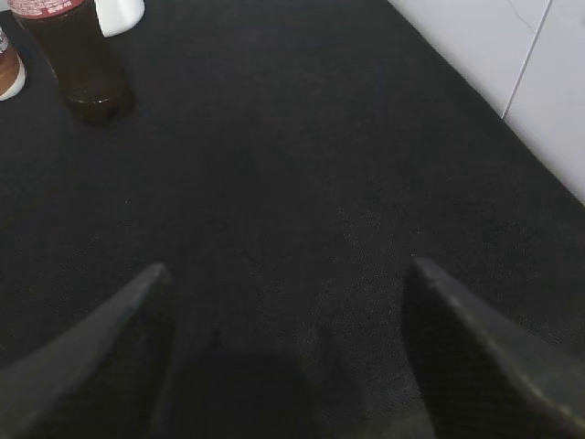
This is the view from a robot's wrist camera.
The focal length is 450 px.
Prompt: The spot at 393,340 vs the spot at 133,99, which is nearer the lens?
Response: the spot at 393,340

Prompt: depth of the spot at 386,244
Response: approx. 29.3 cm

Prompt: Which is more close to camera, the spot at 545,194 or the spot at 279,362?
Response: the spot at 279,362

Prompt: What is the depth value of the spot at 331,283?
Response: approx. 27.9 cm

